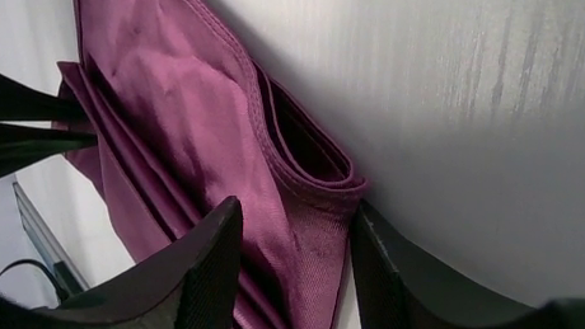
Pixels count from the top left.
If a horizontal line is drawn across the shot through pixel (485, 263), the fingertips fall above it.
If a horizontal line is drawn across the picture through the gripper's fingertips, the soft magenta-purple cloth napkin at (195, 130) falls above it.
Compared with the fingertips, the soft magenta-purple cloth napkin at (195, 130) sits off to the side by 4 centimeters to the left.
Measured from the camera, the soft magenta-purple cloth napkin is 21 centimeters away.
